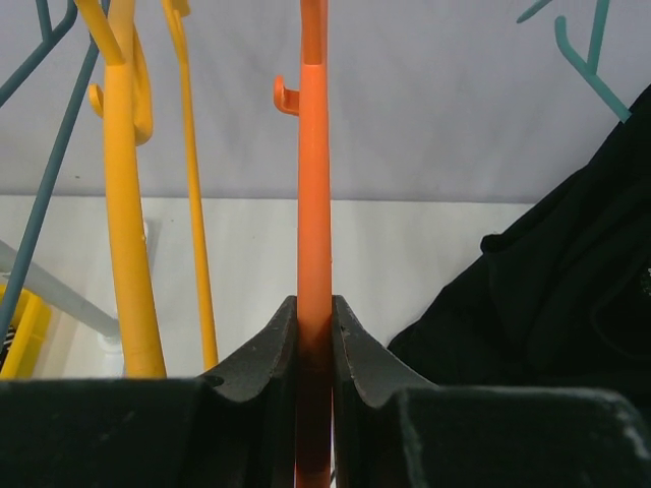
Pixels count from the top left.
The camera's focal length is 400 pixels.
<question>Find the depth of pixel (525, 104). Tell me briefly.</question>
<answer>About 0.52 metres from the camera.</answer>
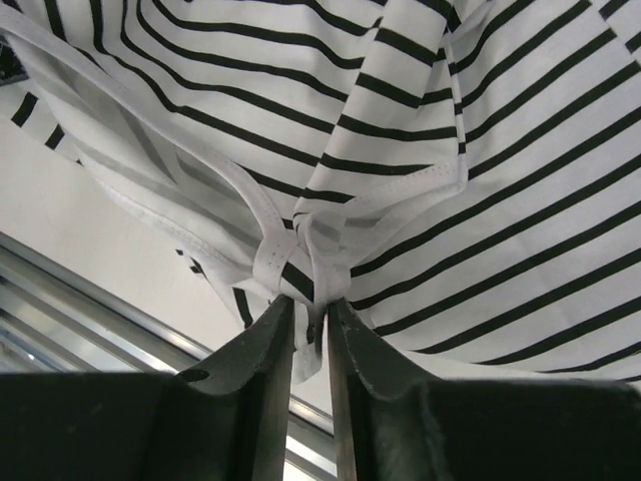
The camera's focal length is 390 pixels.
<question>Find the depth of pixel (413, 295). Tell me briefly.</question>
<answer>About 0.21 metres from the camera.</answer>
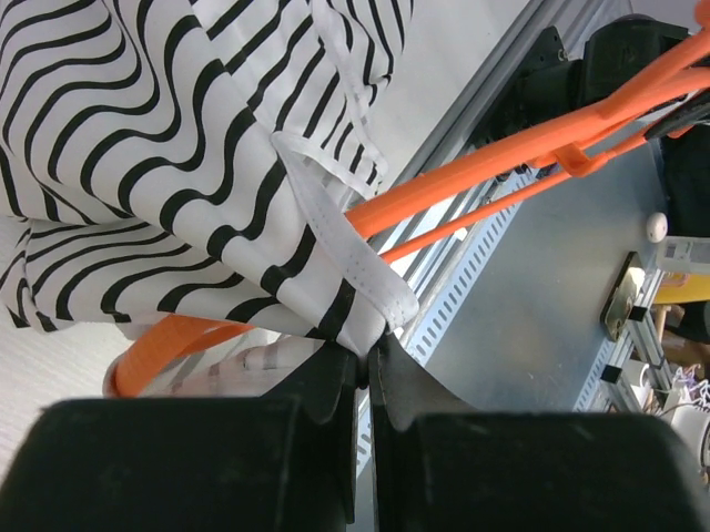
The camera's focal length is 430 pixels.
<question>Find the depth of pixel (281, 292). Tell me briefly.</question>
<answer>About 0.12 metres from the camera.</answer>
